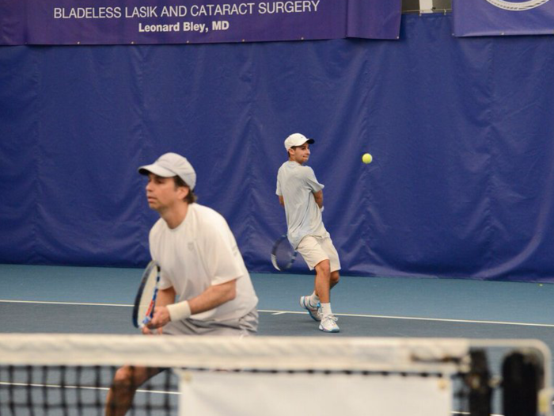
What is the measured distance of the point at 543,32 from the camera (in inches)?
894

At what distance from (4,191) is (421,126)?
6303mm

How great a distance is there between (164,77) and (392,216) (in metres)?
3.61

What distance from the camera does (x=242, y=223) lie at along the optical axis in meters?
25.4

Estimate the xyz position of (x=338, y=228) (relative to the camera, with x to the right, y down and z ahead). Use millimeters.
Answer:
(730, 245, 24625)

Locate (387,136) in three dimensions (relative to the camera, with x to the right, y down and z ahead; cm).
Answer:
(129, -83, 2423)

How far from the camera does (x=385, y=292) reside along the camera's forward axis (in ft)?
72.5

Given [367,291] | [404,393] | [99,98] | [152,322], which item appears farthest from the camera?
[99,98]

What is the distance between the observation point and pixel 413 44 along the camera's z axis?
23.9m

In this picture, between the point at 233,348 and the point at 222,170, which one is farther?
the point at 222,170

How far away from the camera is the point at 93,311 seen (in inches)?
756

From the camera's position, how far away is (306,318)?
1870 cm

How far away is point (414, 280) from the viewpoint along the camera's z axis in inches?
943

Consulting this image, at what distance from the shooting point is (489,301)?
20766 mm

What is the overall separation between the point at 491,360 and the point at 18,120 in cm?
1417

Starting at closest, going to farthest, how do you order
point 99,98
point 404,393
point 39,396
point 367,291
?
point 404,393 < point 39,396 < point 367,291 < point 99,98

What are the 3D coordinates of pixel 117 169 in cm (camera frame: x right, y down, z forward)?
(-204, -50, 2644)

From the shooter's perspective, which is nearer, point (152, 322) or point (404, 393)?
point (404, 393)

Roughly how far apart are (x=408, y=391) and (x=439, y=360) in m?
0.23

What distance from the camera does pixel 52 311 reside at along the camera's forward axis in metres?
19.3

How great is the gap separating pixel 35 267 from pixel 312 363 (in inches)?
851

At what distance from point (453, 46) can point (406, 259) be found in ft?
8.59

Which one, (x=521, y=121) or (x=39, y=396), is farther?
(x=521, y=121)
